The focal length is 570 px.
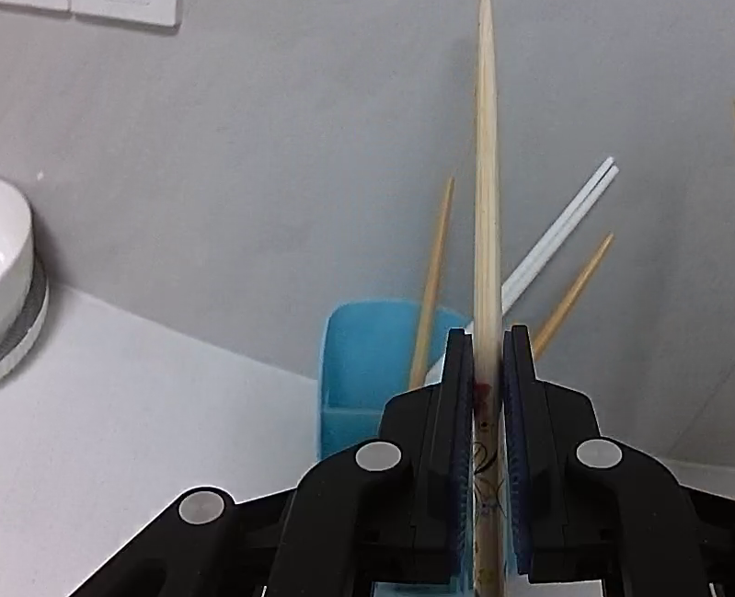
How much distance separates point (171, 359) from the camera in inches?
16.88

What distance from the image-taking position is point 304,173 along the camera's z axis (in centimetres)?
31.9

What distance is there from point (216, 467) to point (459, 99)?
0.282 metres

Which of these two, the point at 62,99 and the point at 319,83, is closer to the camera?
the point at 319,83

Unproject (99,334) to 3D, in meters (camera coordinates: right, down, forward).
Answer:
(-0.222, 0.035, 0.430)

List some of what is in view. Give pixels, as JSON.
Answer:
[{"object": "red-patterned handle", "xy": [490, 592]}, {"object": "white desk", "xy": [29, 495]}]

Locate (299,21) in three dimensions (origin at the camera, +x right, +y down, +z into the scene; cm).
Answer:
(-3.9, -13.6, 26.0)

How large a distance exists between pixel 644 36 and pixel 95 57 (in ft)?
1.041

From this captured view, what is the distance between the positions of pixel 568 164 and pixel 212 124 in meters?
0.202

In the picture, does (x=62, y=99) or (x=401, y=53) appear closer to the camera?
(x=401, y=53)

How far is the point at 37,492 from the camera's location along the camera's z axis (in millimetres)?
325

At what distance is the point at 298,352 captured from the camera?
422mm

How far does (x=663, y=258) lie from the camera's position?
0.294m

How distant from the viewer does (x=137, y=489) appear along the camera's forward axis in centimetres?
34.6

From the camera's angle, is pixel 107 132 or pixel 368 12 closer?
pixel 368 12

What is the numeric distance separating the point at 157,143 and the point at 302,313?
150mm

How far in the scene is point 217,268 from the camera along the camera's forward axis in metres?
0.388

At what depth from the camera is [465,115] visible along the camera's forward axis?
271 millimetres
